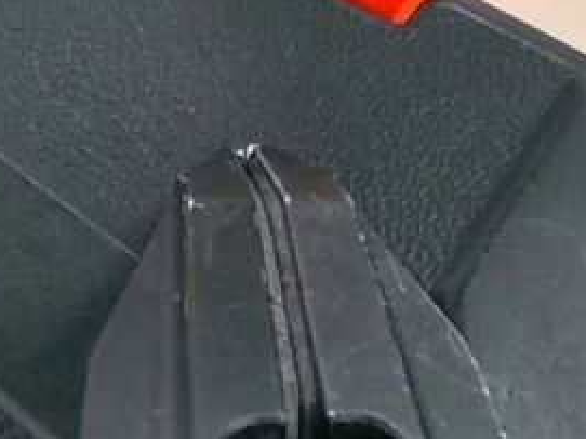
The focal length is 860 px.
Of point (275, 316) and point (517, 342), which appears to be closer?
point (275, 316)

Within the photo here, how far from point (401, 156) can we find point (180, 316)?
0.043 meters

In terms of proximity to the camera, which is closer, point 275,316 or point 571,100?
point 275,316

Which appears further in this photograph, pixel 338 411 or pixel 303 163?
pixel 303 163

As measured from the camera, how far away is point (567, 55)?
116mm

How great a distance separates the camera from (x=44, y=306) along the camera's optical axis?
9.2 cm

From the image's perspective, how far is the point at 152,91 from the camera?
4.17 inches

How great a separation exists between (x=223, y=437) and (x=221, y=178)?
0.036m

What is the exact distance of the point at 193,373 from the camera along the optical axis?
0.061 meters

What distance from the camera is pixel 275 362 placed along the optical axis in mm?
63

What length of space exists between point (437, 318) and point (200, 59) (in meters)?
0.052

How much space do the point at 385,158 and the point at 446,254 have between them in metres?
0.013

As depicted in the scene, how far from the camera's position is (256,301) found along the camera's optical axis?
0.220 feet

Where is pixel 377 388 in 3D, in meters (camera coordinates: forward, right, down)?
(0.063, 0.006, 0.012)

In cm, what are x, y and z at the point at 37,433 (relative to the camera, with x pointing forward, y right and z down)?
(8.6, -2.6, 2.2)

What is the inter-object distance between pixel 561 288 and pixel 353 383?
4.5cm

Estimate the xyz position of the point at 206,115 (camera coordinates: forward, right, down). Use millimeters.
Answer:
(105, -11, -13)

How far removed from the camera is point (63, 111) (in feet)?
0.342

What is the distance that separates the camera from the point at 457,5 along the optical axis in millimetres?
112

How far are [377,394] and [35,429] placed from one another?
0.041 metres

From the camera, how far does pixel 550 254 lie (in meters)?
0.102
